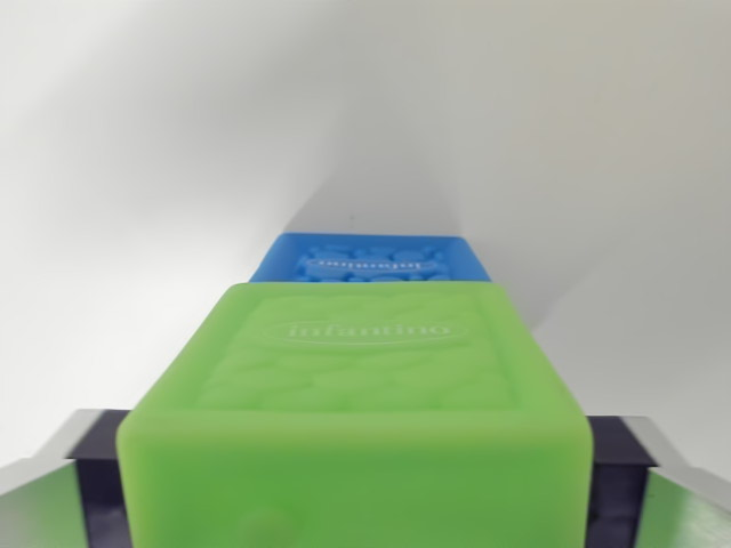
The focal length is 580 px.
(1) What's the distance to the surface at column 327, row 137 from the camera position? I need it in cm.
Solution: The camera is 16.0cm from the surface at column 327, row 137.
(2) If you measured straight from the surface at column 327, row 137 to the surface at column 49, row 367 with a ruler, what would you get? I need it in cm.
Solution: roughly 11.2cm
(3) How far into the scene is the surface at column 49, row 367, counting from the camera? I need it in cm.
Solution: 18.0cm.
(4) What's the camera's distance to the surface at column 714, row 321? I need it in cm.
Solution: I'd estimate 17.5cm.
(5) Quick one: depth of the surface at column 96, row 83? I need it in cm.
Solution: That's 15.6cm.
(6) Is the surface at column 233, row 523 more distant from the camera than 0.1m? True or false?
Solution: false
